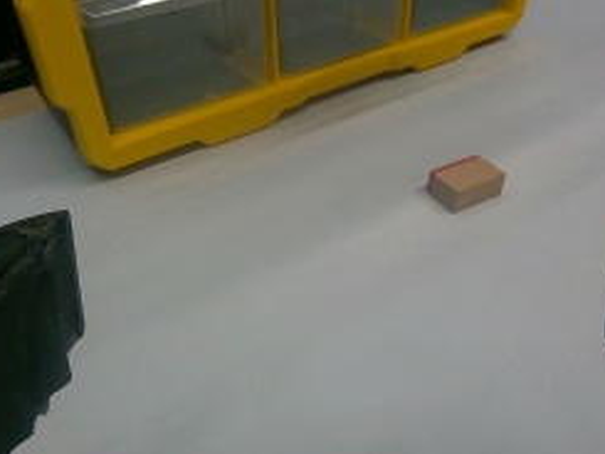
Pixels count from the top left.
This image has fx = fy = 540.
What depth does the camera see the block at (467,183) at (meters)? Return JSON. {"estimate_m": 0.294}
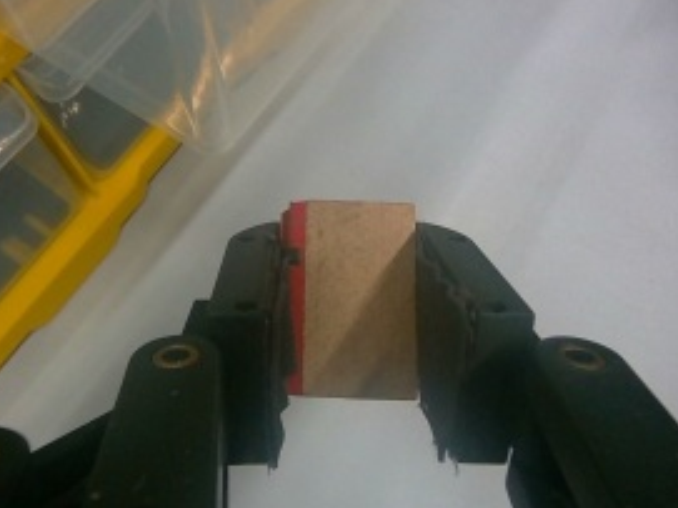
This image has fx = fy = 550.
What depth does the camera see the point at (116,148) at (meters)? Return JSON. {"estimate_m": 0.238}
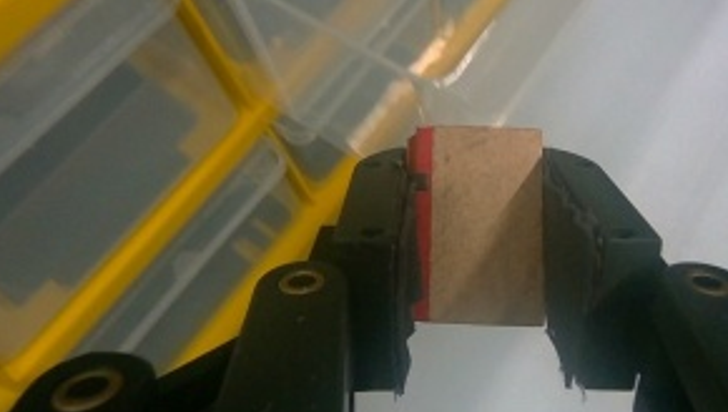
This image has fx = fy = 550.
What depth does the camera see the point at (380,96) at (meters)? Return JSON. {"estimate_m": 0.141}
